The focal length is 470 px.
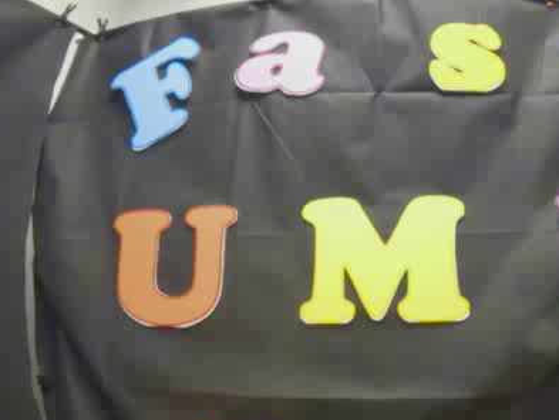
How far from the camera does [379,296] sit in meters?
0.96

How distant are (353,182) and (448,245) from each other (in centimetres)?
27.1

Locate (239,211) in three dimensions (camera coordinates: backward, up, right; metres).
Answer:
(-1.110, -0.002, -0.095)

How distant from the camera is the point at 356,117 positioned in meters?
1.11

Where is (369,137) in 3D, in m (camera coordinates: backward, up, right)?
(-1.085, 0.201, 0.203)

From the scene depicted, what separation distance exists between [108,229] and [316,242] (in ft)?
1.87

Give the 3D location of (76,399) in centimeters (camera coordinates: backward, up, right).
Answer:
(-106.7, -52.5, -57.3)

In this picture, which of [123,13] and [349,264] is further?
[123,13]

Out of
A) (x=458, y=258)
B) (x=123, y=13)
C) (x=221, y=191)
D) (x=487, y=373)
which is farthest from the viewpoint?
(x=123, y=13)

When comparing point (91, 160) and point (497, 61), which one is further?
point (91, 160)

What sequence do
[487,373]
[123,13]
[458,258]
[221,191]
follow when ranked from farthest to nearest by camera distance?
[123,13], [221,191], [458,258], [487,373]

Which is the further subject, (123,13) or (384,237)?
(123,13)

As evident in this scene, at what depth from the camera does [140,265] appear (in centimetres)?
113.5

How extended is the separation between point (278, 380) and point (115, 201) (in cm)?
68.8

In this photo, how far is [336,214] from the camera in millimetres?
1048

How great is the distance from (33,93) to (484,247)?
1.37m

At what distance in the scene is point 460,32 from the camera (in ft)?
3.63

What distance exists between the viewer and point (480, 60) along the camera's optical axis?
3.499ft

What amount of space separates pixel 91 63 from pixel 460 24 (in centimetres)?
112.4

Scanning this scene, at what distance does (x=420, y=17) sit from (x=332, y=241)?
2.457 feet

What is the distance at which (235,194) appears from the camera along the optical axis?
112.7 cm

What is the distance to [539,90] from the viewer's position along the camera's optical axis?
39.43 inches

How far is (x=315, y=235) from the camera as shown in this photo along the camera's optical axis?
104.4 cm
